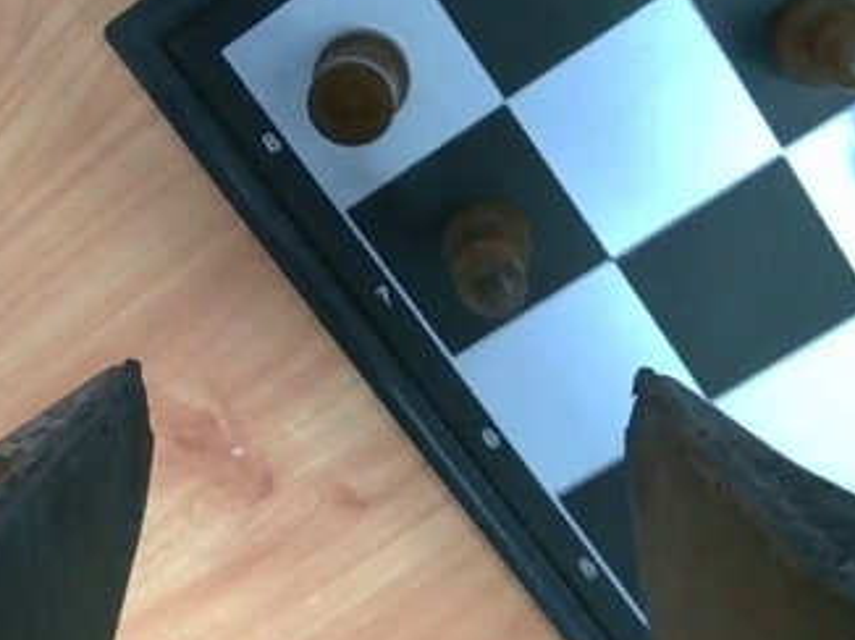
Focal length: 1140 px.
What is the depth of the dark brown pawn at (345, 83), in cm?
17.3
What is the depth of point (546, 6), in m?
0.195
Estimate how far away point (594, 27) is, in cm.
19.6
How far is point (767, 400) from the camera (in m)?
0.216
